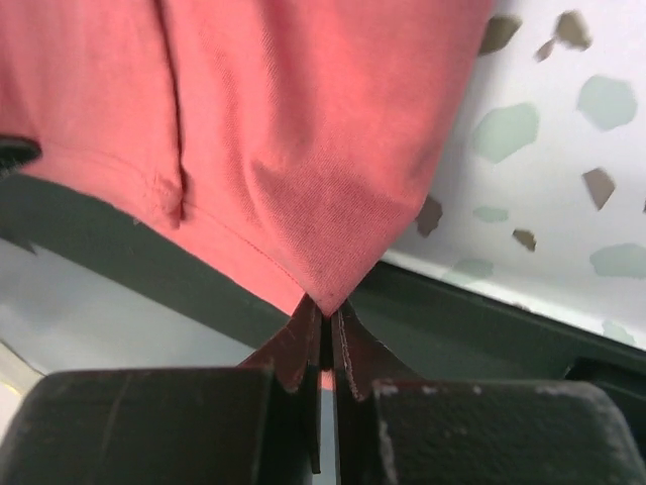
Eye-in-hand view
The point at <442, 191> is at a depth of 14.1 centimetres.
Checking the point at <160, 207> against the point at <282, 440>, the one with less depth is the point at <282, 440>.
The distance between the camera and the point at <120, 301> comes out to 33.7 centimetres.
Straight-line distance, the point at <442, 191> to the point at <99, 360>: 48.1 centimetres.
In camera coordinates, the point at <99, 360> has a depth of 47.0 centimetres.
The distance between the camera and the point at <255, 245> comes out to 17.2 centimetres.
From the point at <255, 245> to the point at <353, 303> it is 5.9 centimetres.
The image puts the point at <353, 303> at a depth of 19.9 centimetres.
